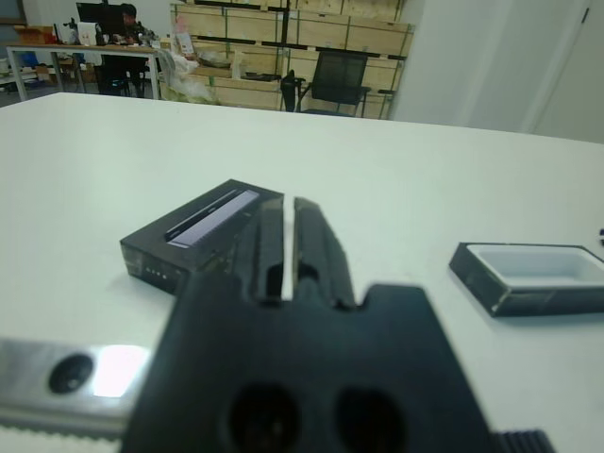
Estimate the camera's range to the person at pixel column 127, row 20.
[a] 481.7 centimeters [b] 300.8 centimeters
b
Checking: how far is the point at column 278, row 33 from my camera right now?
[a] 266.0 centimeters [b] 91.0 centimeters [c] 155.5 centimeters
a
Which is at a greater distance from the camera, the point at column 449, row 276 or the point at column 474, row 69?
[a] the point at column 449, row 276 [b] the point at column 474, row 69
b
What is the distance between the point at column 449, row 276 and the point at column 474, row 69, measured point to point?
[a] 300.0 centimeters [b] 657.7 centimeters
a
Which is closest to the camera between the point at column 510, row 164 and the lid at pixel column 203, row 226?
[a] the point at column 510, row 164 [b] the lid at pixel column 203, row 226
b
